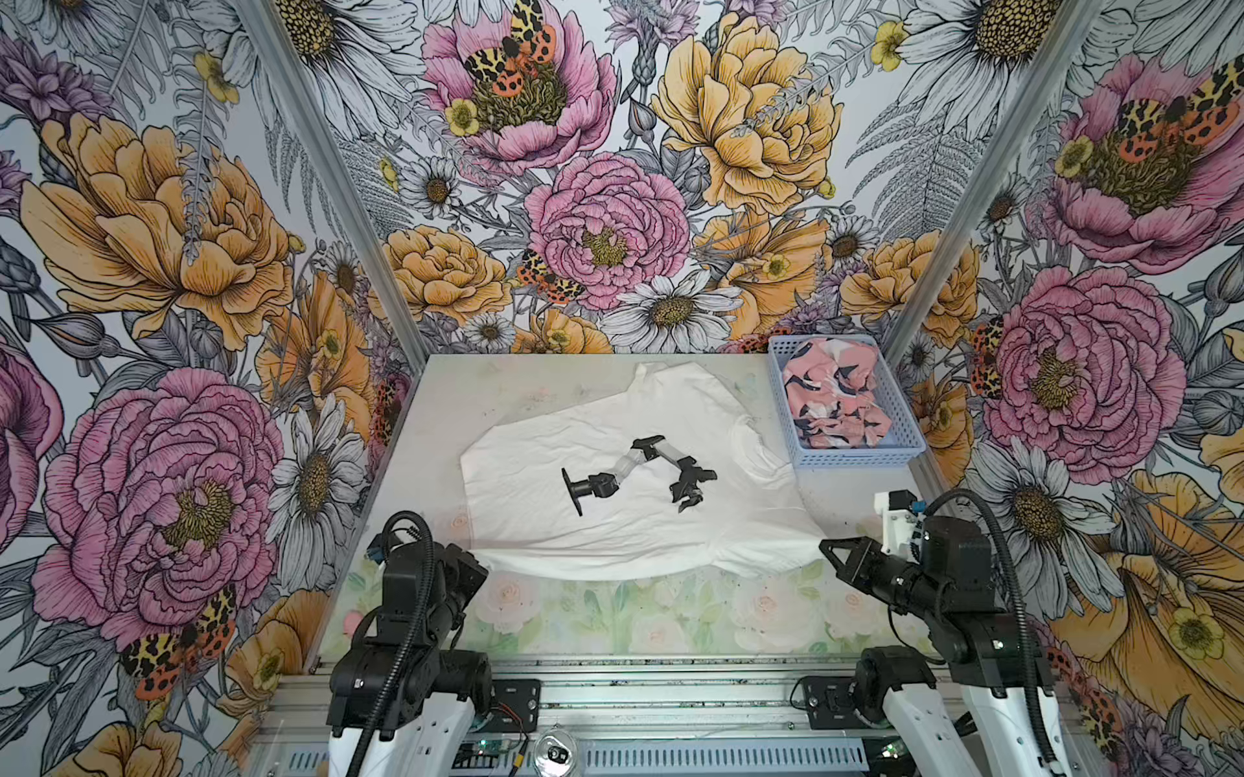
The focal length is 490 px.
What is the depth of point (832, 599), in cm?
86.1
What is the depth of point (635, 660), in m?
0.820
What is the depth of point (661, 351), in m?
1.273
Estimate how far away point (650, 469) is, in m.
1.015
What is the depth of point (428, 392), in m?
1.155
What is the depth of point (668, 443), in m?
1.062
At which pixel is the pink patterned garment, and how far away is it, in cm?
(830, 382), 111.2 cm
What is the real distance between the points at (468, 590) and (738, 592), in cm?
47.4
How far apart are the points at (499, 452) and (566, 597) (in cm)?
34.2
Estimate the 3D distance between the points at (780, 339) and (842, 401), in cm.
21.0
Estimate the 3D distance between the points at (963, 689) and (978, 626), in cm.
7.0
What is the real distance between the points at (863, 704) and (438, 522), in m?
0.773
